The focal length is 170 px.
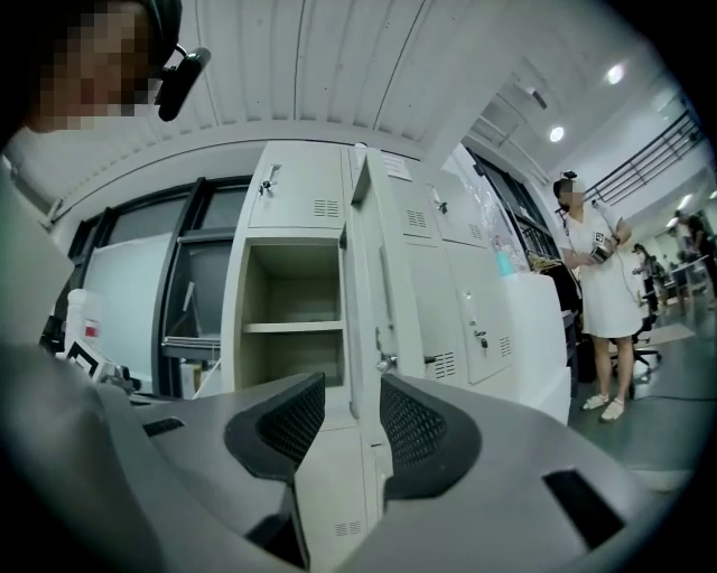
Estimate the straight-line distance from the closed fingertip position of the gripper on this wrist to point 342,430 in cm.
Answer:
30.9

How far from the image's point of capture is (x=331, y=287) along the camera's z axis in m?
0.777

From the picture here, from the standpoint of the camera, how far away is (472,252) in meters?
0.532

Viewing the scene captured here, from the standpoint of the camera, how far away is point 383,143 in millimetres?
1276

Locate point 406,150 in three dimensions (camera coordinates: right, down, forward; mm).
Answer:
(492, -1362, 1326)

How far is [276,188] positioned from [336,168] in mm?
220

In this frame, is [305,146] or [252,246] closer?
[252,246]

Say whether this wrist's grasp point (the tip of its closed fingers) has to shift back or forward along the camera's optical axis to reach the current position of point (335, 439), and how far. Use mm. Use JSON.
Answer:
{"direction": "forward", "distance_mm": 183}

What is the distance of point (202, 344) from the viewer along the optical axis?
83.5 centimetres

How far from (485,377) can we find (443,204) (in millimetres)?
596

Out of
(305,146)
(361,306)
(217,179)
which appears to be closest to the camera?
(361,306)

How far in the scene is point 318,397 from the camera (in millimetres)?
95

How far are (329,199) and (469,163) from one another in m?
2.697

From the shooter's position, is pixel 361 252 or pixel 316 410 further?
pixel 361 252

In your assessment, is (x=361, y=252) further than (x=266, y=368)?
No

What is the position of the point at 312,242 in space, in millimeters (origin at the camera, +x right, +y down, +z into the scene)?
(-113, -127, 425)

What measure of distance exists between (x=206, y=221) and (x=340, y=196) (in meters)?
1.549

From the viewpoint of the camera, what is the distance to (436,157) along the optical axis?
131.0cm

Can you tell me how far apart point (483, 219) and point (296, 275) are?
2.883ft

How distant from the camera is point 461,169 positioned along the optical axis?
1660 millimetres

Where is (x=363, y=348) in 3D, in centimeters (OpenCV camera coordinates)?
(1.1, 8.1, 22.9)

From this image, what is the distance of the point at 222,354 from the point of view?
293 millimetres

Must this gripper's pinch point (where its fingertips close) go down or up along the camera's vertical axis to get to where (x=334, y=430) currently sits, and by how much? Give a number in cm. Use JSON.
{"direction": "down", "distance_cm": 24.0}

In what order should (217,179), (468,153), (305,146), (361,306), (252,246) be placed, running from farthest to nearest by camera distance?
(468,153)
(217,179)
(305,146)
(252,246)
(361,306)

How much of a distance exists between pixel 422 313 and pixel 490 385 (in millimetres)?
331

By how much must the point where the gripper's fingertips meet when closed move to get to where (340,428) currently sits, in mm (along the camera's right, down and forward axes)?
(-25, 236, 192)

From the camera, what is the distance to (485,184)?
174.8 centimetres
